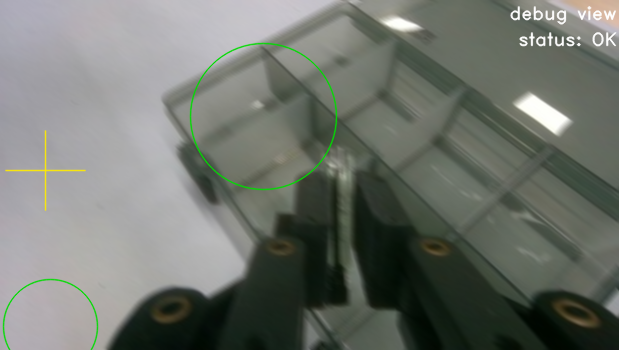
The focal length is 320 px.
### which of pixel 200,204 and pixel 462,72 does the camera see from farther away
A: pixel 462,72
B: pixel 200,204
A

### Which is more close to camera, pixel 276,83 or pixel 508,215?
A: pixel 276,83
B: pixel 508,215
B

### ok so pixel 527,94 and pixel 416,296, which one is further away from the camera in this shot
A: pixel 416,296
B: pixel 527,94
B

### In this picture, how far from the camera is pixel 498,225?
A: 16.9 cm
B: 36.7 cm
A

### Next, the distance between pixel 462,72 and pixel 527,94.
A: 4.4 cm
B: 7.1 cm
A

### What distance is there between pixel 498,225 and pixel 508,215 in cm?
0.9 cm

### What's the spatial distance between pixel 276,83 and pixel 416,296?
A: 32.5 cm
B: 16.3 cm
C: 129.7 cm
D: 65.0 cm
B

